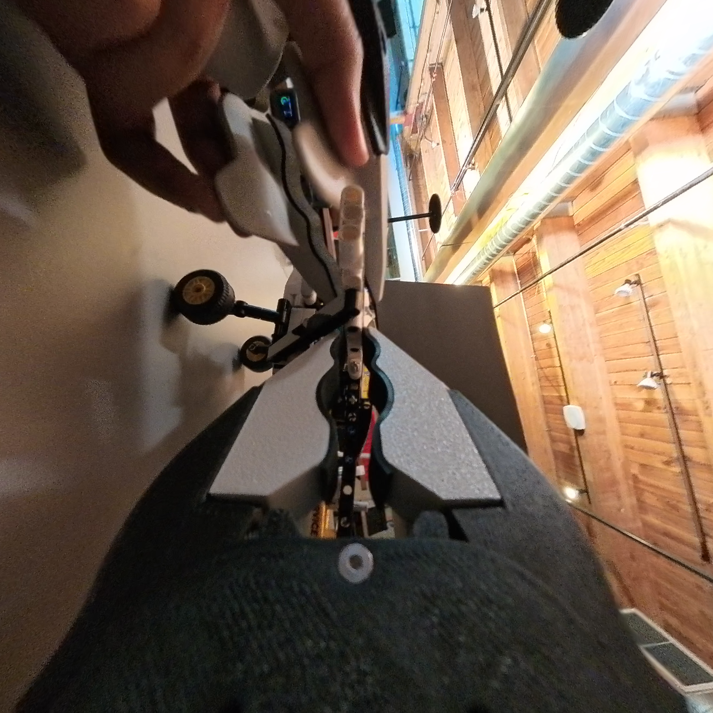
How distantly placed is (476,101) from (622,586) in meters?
6.77

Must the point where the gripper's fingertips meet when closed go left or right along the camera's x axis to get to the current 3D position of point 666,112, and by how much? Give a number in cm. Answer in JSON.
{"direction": "right", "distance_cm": 222.4}

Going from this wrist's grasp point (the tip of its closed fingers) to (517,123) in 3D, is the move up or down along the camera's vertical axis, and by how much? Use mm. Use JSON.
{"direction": "up", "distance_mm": 2077}

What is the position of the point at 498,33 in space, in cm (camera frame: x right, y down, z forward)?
(198.1, -451.0, 418.3)

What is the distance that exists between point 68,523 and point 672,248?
10.240 feet

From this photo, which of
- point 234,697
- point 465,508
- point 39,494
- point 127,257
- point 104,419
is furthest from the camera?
point 127,257

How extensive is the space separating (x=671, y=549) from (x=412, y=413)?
14.128ft

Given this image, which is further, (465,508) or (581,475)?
(581,475)

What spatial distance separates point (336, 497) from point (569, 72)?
3.29 metres

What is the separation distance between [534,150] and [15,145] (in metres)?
3.88

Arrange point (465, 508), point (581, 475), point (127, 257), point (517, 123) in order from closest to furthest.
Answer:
point (465, 508)
point (127, 257)
point (517, 123)
point (581, 475)

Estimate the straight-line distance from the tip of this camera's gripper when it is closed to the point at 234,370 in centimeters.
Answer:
13.1

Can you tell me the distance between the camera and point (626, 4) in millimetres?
1757

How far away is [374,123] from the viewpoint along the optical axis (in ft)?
0.40

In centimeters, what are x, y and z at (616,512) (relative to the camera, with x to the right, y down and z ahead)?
(264.4, 158.9, 304.4)

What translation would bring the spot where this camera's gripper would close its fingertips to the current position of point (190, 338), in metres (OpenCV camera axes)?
(-0.099, 0.004, 0.025)

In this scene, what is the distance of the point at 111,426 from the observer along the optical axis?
114mm

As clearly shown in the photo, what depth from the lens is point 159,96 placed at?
9.1cm

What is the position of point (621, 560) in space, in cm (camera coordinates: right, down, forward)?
(264.8, 204.3, 299.0)

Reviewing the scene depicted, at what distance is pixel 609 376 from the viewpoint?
317.7cm

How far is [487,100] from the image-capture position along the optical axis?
468.6cm

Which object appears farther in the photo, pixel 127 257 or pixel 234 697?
pixel 127 257

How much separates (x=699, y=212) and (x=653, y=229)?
24.0cm

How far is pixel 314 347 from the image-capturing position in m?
0.12

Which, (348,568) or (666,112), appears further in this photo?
(666,112)

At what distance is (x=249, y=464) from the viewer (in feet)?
0.23

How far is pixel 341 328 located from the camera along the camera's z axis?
0.12 metres
